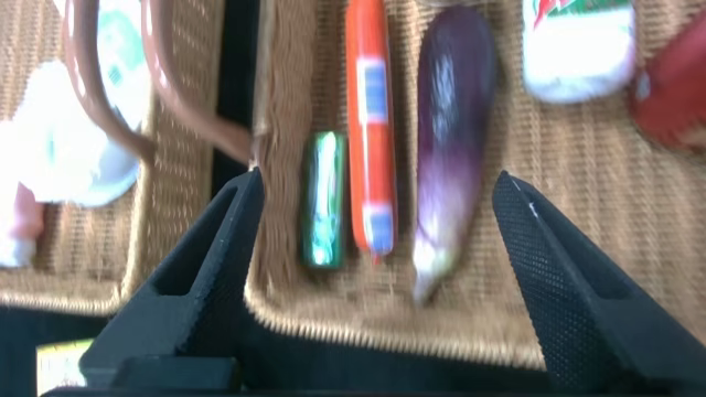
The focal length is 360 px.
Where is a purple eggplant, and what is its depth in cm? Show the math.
Location: (452, 121)
Endpoints: (417, 153), (483, 159)
Size in pixels = sqrt((483 - 417)^2 + (159 - 153)^2) = 66 px
Real size ≈ 3.7 cm
Distance = focal length * real size / size in pixels = 360 * 3.7 / 66 = 20.2 cm
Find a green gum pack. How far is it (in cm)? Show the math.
Location: (324, 199)
Endpoints: (324, 131), (324, 268)
Size in pixels = 268 - 131 = 137 px
Real size ≈ 8.7 cm
Distance = focal length * real size / size in pixels = 360 * 8.7 / 137 = 22.9 cm
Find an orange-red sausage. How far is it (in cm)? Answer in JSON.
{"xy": [370, 121], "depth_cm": 21.7}
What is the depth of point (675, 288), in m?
0.19
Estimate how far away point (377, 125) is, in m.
0.22
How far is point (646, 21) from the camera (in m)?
0.21
